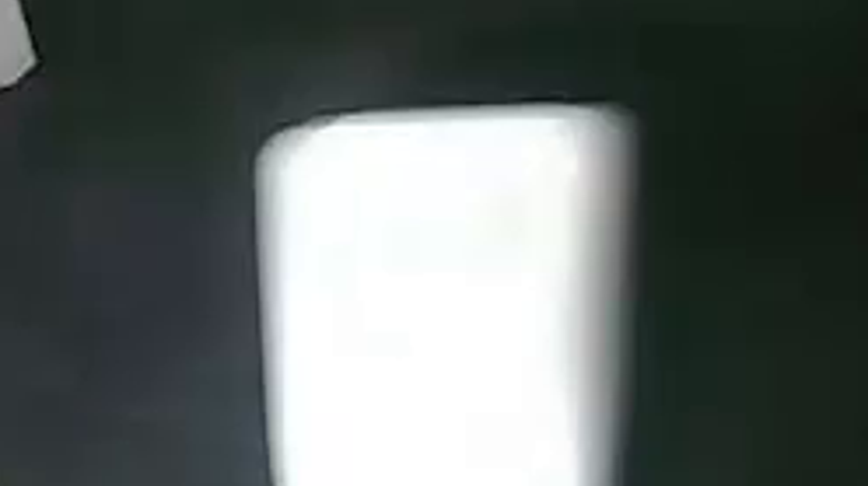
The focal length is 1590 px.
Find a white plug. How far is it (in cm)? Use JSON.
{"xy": [442, 249], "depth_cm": 15.2}
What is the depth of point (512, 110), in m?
0.161
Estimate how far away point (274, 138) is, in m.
0.168
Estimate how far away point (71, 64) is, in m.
0.171
